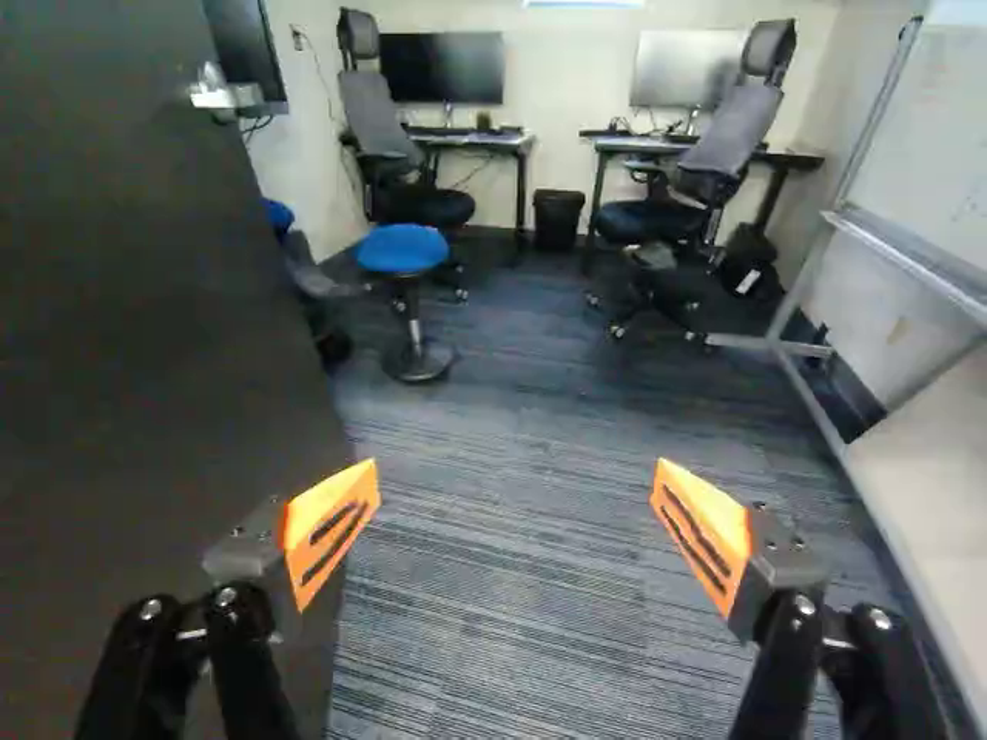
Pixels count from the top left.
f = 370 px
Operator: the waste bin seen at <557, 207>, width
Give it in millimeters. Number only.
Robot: 302
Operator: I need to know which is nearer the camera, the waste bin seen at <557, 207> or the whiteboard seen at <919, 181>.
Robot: whiteboard
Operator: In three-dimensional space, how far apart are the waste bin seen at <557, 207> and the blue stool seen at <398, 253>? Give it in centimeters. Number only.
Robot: 173.2
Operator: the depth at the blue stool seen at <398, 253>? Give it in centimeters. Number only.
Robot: 125.5
